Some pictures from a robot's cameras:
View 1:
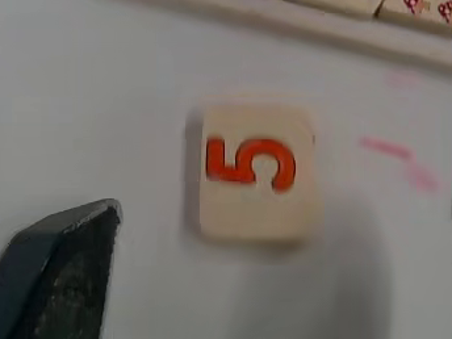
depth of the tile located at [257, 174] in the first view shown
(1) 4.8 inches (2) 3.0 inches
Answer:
1
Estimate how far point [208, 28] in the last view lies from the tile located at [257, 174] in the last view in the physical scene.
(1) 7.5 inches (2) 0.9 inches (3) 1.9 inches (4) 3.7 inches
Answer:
3
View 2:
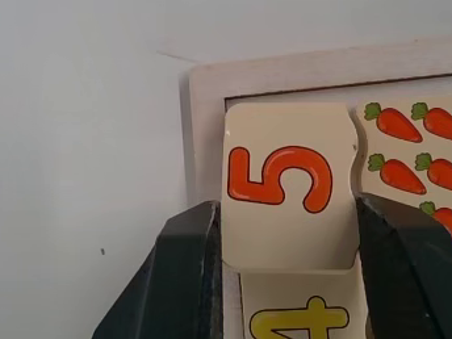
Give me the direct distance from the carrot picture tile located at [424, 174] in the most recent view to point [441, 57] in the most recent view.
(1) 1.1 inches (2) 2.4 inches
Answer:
1
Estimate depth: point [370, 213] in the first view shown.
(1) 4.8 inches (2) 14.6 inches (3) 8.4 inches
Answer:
1
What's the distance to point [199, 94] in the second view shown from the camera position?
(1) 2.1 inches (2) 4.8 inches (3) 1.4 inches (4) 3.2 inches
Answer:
2
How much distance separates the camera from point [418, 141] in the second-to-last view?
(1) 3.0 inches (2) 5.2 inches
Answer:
2
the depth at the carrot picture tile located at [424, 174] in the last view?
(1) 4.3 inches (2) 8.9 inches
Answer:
1
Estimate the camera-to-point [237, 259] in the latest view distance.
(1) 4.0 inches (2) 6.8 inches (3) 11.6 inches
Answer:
1
